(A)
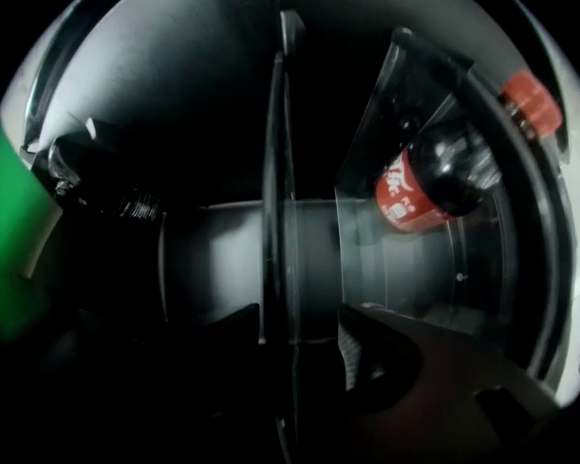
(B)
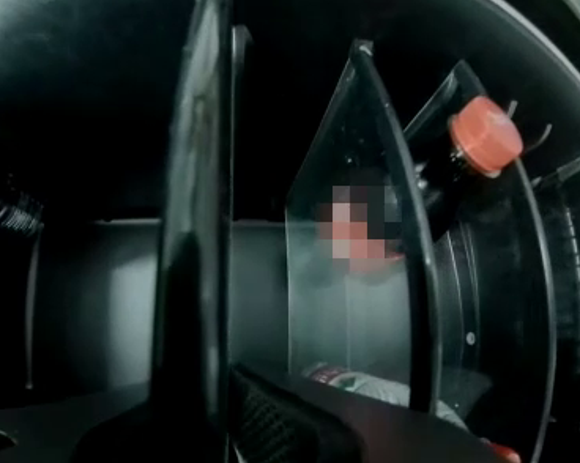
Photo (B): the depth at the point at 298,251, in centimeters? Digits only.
31.1
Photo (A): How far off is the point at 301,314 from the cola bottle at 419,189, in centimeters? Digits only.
26.1
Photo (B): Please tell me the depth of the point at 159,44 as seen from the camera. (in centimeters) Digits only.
10.7
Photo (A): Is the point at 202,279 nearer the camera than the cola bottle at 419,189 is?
no
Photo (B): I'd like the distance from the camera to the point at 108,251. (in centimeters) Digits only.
28.3
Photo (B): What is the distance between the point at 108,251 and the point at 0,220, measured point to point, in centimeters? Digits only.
15.6
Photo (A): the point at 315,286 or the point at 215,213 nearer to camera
point at 315,286
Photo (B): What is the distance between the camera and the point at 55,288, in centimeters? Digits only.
24.4
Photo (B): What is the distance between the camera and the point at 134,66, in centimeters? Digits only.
10.7
